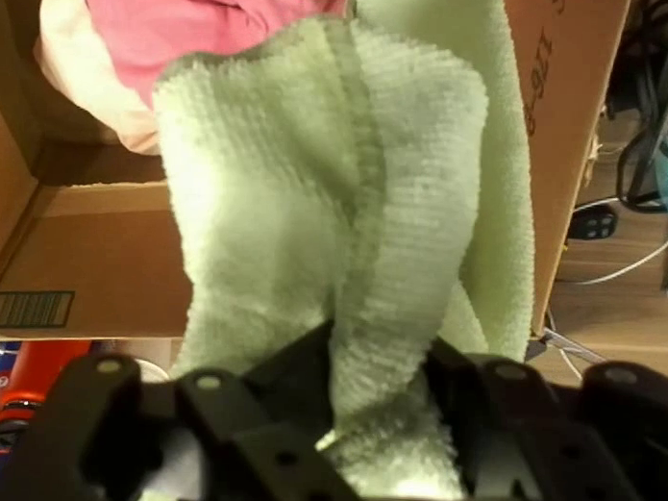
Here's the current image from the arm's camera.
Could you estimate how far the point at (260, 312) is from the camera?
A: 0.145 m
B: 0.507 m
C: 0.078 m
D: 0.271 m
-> A
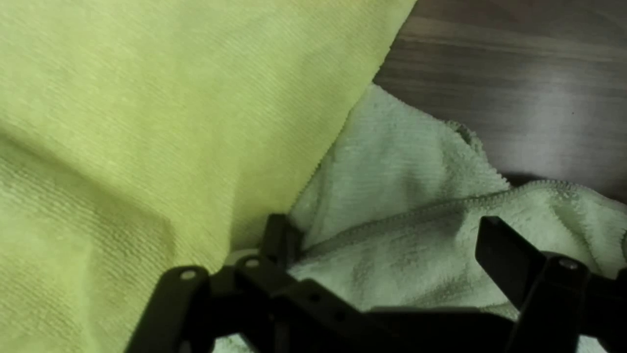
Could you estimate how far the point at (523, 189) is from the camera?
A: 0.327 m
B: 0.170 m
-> B
